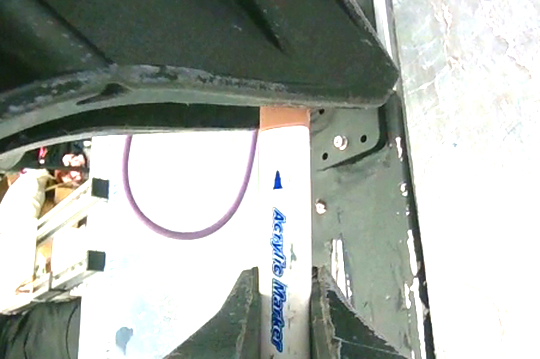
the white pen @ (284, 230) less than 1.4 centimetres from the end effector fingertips Nope
